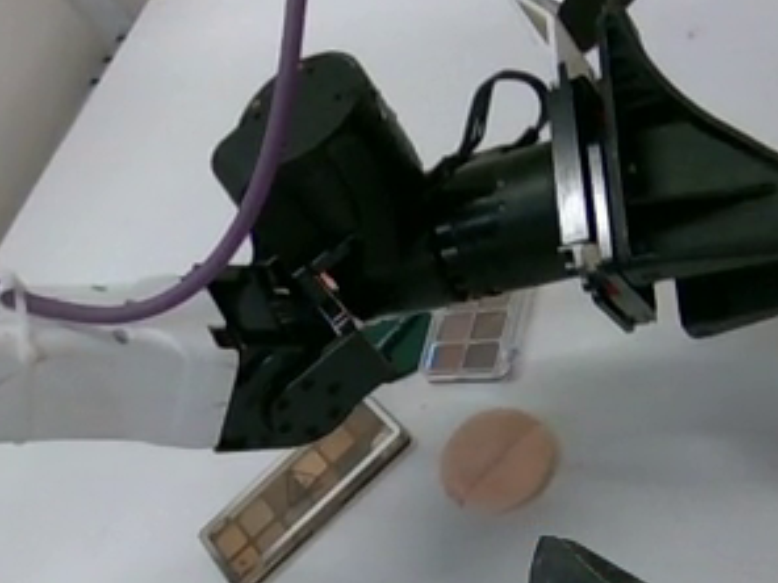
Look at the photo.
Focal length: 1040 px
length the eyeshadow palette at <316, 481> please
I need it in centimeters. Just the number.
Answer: 12.7
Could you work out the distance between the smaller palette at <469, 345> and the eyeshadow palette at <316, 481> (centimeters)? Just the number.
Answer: 11.4
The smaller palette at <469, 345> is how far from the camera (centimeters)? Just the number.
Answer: 57.4
